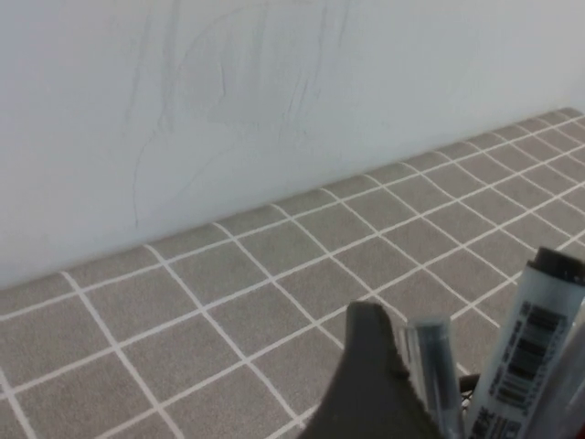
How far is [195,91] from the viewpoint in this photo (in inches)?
11.45

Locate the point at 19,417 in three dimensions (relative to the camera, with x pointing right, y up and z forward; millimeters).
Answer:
(-109, -78, 227)

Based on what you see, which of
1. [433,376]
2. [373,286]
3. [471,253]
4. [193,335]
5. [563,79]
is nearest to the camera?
[433,376]

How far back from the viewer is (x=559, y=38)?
1.735ft

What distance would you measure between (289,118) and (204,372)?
169mm

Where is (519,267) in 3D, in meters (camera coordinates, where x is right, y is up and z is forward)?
(0.156, -0.027, 0.376)

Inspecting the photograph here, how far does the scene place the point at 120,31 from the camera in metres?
0.246

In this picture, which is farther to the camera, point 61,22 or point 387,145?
point 387,145

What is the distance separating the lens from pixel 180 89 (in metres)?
0.284

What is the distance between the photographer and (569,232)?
0.424 metres

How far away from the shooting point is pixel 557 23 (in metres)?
0.509

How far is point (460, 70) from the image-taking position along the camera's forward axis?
44.9cm

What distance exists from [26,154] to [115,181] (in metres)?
0.049

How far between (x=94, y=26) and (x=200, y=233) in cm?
13.8

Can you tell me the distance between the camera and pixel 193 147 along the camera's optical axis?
1.022ft

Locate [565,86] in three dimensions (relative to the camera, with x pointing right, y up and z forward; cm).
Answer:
(30.1, 15.2, 60.4)

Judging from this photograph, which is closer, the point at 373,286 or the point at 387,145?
the point at 373,286

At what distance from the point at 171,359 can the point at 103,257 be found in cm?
7.9

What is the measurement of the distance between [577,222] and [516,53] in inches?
6.33

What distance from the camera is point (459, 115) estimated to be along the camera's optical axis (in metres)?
0.491

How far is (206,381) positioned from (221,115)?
0.476 ft

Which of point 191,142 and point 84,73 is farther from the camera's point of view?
point 191,142

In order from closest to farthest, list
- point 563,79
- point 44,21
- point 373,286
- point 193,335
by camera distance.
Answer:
point 44,21 < point 193,335 < point 373,286 < point 563,79
